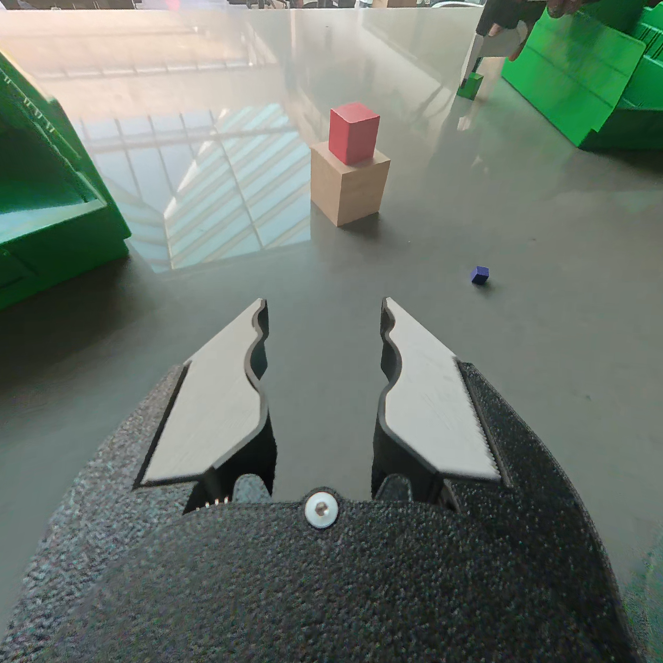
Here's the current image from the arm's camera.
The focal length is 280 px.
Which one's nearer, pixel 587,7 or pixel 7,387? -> pixel 7,387
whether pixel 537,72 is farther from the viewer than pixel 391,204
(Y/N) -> Y
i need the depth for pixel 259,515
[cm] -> 5.1
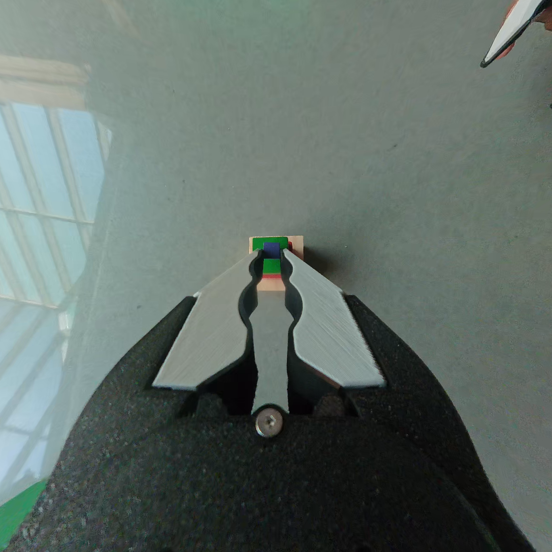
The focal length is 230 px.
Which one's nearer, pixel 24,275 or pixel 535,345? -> pixel 535,345
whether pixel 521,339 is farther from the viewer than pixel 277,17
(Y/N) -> N
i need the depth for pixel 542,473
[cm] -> 23.2
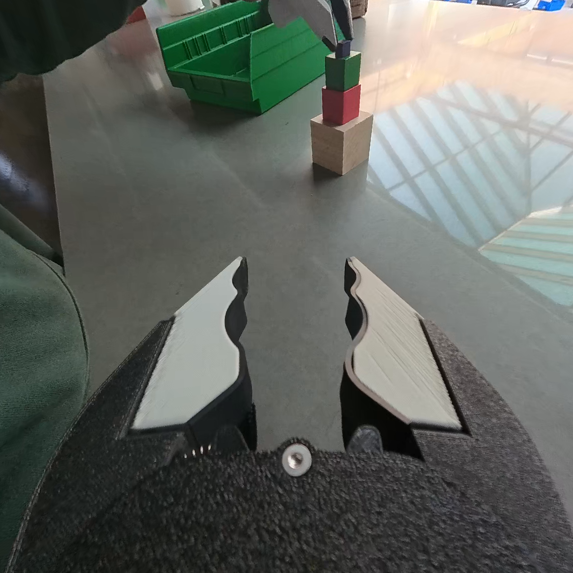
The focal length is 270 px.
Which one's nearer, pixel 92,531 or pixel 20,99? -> pixel 92,531
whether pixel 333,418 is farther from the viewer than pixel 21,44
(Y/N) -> N
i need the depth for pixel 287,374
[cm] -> 18.9
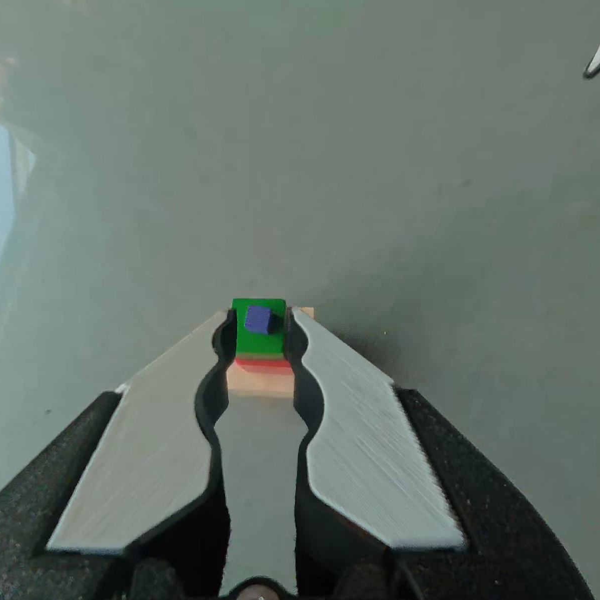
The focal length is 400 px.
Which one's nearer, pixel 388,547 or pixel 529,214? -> pixel 388,547
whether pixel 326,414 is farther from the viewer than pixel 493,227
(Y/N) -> N
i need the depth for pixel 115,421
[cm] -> 8.1
